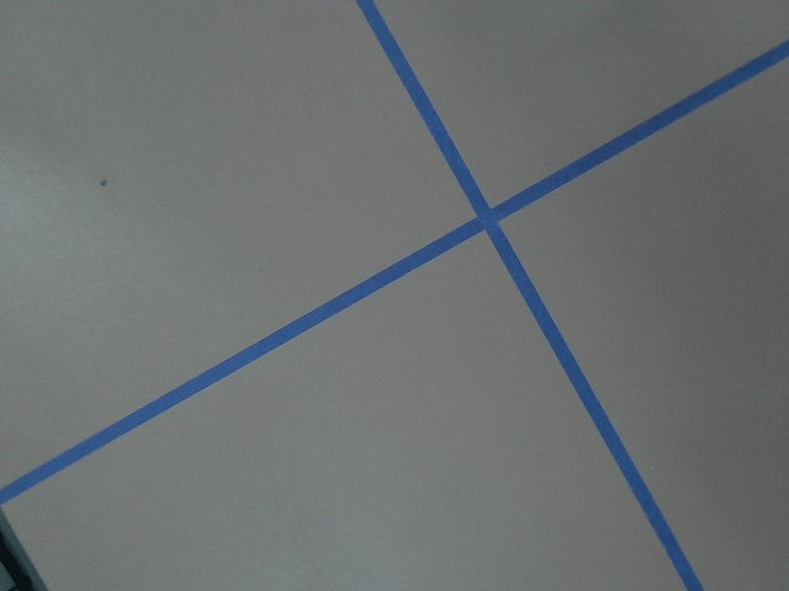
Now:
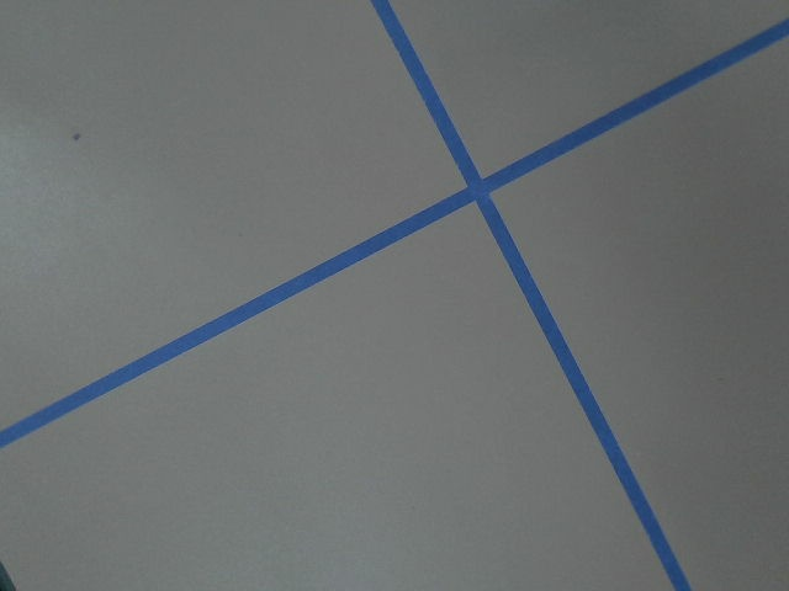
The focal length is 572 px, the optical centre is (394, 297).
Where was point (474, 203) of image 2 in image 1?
[483, 232]
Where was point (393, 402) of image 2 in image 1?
[413, 425]
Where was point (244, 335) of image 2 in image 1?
[268, 366]
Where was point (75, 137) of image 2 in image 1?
[103, 183]
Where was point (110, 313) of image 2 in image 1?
[141, 349]
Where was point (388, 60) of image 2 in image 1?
[397, 98]
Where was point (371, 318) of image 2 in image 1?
[389, 345]
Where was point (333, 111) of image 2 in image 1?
[345, 149]
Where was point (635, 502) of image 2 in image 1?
[650, 515]
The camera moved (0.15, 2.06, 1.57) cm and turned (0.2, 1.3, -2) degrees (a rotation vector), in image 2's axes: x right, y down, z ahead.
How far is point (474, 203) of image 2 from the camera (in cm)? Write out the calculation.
Match in image 1: (483, 232)
Lens distortion: small
Corrected for the turn = (483, 232) rotated by (-0.2, -1.3, 2) degrees = (472, 237)
Parallax in y = 237 - 203 = 34 px
Pixels from centre = 237 - 297 = -60 px
Depth = (focal length * move down - pixels from centre * move ahead) / parallax = (572 * 2.06 - (-60) * 1.57) / 34 = (1178.32 - (-94.2)) / 34 = 1272.52 / 34 = 37.4 cm
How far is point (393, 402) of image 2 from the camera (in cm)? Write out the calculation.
Match in image 1: (413, 425)
Lens distortion: small
Corrected for the turn = (413, 425) rotated by (-0.2, -1.3, 2) degrees = (396, 427)
Parallax in y = 427 - 402 = 25 px
Pixels from centre = 427 - 297 = 130 px
Depth = (focal length * move down - pixels from centre * move ahead) / parallax = (572 * 2.06 - 130 * 1.57) / 25 = (1178.32 - 204.1) / 25 = 974.22 / 25 = 39.0 cm
